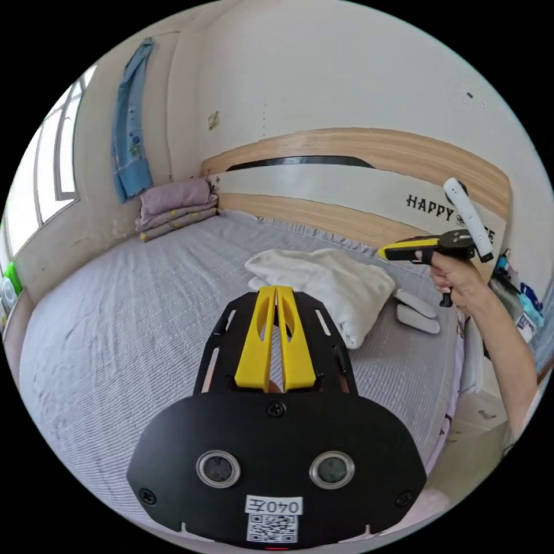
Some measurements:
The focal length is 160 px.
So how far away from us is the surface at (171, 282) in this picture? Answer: about 63.6 cm
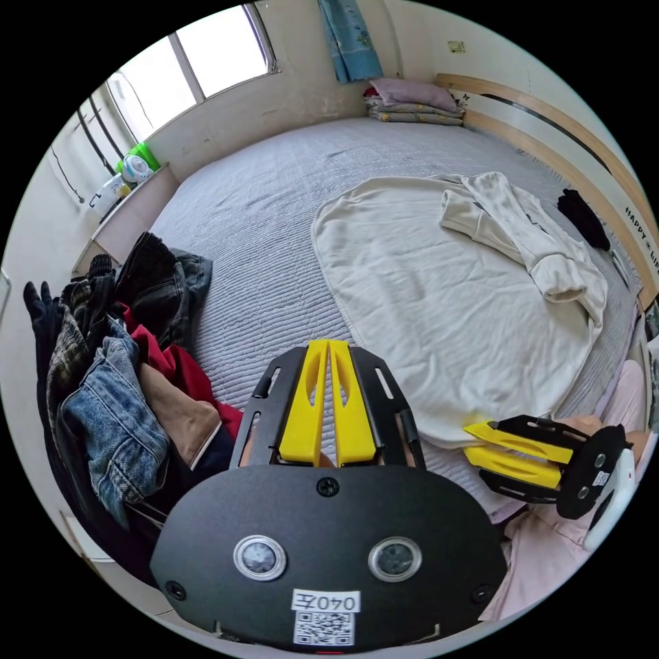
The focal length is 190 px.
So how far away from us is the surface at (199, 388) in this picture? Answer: about 22.1 cm
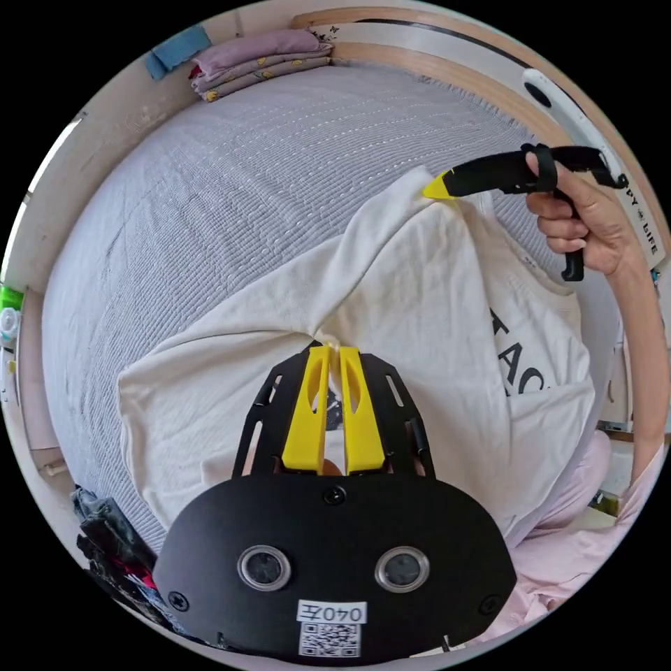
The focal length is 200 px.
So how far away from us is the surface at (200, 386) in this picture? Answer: about 19.2 cm
